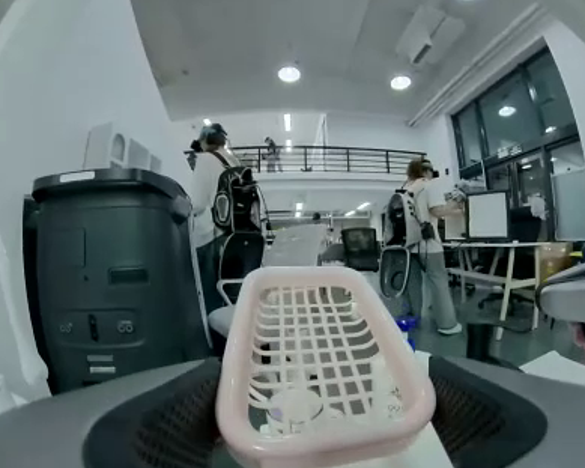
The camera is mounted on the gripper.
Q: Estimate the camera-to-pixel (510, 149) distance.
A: Around 11.1 feet.
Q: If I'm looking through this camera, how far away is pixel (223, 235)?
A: Around 4.3 feet.
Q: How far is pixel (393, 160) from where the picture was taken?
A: Around 20.1 feet.
